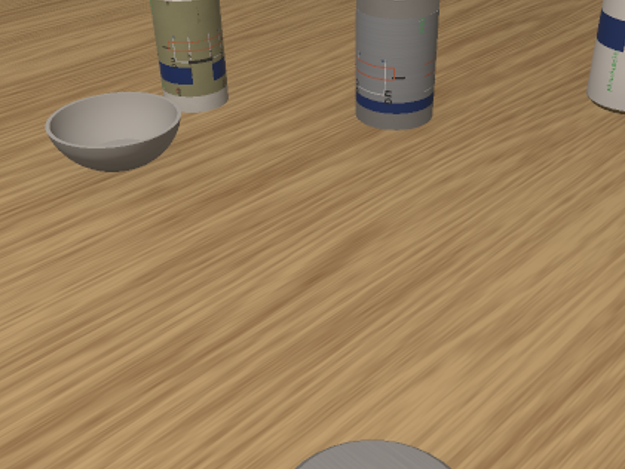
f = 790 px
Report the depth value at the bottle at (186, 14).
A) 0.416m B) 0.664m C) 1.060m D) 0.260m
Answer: B) 0.664m
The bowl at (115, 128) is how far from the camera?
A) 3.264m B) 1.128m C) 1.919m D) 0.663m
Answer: D) 0.663m
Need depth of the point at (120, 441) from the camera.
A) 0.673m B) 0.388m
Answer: B) 0.388m
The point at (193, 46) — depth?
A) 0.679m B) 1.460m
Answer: A) 0.679m
